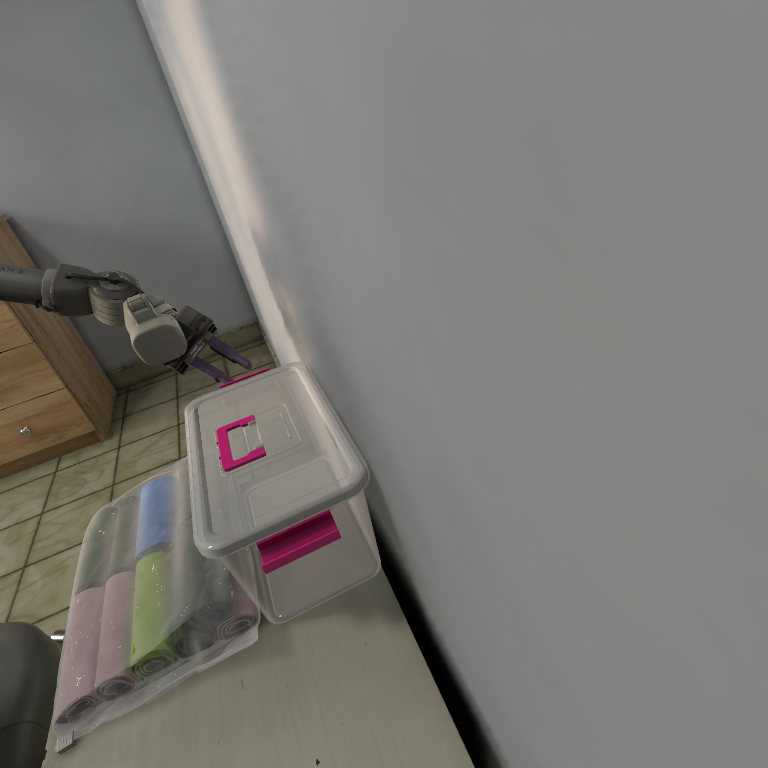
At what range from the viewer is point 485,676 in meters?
0.338

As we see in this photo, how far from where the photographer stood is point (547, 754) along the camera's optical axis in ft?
0.845

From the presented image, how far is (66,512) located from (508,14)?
1.819 meters

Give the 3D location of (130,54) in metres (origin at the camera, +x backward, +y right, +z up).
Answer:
(-1.619, -0.911, 1.184)

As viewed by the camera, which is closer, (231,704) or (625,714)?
(625,714)

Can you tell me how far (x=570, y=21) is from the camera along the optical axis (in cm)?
7.3

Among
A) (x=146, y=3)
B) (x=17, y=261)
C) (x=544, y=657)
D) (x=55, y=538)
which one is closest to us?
(x=544, y=657)

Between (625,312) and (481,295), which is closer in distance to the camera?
(625,312)

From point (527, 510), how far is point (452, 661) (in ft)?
1.298

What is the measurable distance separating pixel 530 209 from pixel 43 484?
6.638ft

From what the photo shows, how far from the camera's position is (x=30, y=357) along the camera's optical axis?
1534 millimetres

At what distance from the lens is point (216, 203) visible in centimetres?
168.2

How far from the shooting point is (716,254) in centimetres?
6.6

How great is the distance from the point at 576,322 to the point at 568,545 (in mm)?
78

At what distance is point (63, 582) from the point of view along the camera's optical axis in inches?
48.73

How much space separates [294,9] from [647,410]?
0.206 metres

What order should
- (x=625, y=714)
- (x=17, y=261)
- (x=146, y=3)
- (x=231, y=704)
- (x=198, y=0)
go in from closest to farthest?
(x=625, y=714) → (x=198, y=0) → (x=231, y=704) → (x=146, y=3) → (x=17, y=261)

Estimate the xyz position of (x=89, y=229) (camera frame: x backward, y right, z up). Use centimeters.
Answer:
(-180.7, -118.1, 62.0)

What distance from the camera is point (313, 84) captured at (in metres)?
0.198

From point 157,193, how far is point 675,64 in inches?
84.79

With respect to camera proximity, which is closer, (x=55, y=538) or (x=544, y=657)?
(x=544, y=657)

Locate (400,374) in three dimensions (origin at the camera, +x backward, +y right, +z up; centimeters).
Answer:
(-24.4, 0.9, 0.5)

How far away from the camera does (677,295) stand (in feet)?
0.242
